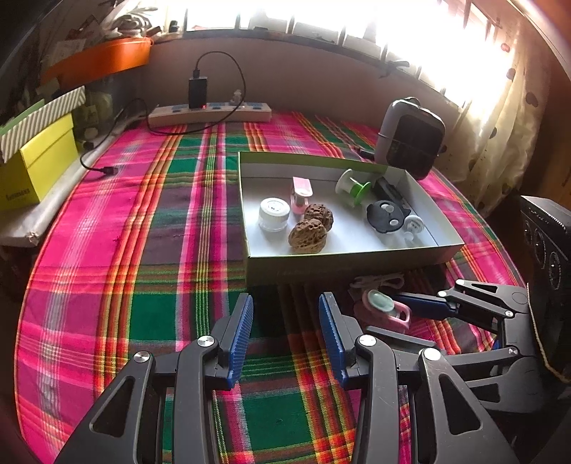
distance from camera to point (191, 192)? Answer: roughly 21.9 centimeters
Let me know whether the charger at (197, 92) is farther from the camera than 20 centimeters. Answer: yes
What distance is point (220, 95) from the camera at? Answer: roughly 45.9 centimeters
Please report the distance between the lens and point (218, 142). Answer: roughly 30.7 centimeters
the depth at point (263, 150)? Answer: roughly 30.6 centimeters
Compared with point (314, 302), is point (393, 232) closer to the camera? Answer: no
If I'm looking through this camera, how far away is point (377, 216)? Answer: roughly 22.4 centimeters
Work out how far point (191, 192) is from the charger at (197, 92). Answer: roughly 27.9 centimeters
